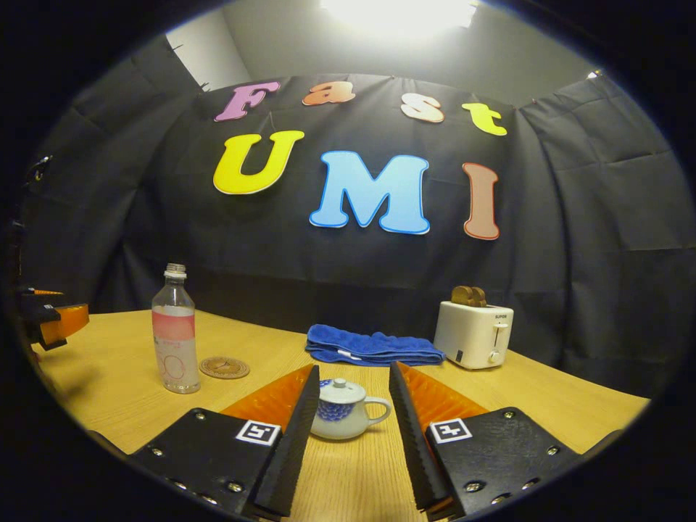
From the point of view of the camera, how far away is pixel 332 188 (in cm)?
73.4

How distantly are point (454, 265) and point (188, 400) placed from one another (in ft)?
2.543

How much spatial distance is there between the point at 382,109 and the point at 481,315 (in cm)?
99.3

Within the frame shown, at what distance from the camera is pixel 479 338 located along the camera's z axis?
414mm

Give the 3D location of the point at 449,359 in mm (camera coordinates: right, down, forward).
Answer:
(258, 283, 502)

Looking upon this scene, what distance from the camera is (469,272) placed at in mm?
692

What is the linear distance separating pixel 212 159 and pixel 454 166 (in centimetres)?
91.8

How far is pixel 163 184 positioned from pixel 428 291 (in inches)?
43.21

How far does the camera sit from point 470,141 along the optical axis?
30.75 inches

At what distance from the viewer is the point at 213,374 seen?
0.953 feet

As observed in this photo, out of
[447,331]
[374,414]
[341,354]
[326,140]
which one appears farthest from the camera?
[326,140]

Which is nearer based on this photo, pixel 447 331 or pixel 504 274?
pixel 447 331

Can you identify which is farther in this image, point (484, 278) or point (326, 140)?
point (326, 140)

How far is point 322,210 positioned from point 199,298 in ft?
1.832

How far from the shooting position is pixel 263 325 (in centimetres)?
69.0

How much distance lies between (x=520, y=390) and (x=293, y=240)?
2.428ft

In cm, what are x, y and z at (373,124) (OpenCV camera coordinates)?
(10.2, -63.9, 79.7)

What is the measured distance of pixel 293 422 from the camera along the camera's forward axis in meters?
0.071

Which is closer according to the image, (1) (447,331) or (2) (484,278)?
(1) (447,331)

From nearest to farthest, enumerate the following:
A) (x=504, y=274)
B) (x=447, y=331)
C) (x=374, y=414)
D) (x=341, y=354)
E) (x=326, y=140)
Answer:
(x=374, y=414) < (x=341, y=354) < (x=447, y=331) < (x=504, y=274) < (x=326, y=140)

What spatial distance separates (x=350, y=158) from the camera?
0.757 meters

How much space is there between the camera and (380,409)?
257 millimetres

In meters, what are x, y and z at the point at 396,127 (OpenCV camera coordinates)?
(0.194, -0.623, 0.794)
